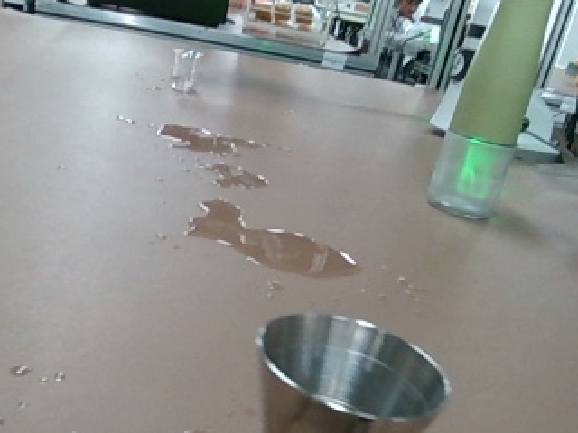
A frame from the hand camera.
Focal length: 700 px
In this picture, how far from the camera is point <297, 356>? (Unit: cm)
Around 18.4 cm.
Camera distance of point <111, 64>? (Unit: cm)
It's about 125.6 cm away.
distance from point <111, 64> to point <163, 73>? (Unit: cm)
Around 9.7 cm, point to point.
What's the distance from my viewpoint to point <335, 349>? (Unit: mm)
About 189 mm.
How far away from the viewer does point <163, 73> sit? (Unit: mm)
1285 mm.
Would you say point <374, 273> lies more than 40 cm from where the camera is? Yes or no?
Yes
